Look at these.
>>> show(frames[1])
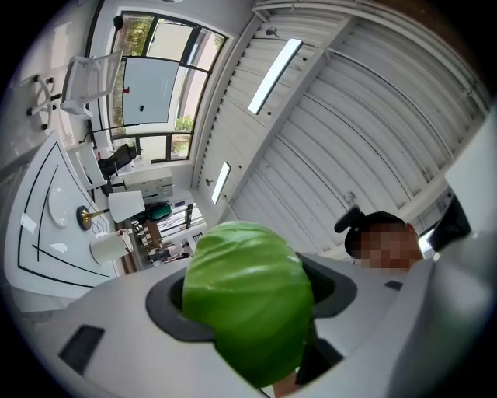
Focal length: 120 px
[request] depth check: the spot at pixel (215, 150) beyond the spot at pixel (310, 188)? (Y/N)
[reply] Y
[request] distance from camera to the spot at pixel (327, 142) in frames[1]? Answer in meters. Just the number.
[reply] 1.23
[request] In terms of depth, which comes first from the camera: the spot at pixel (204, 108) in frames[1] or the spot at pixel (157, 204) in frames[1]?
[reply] spot at pixel (204, 108) in frames[1]
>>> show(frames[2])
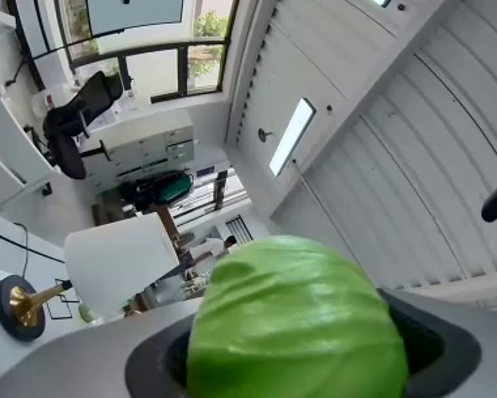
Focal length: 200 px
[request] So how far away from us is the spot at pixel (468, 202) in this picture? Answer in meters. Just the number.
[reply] 0.90
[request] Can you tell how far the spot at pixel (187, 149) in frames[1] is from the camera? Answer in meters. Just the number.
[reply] 3.34
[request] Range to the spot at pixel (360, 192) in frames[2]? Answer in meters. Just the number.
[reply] 1.90
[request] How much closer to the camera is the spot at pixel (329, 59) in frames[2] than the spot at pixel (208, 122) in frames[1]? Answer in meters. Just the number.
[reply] 1.04
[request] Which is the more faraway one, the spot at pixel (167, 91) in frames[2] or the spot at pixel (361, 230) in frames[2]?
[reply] spot at pixel (167, 91) in frames[2]
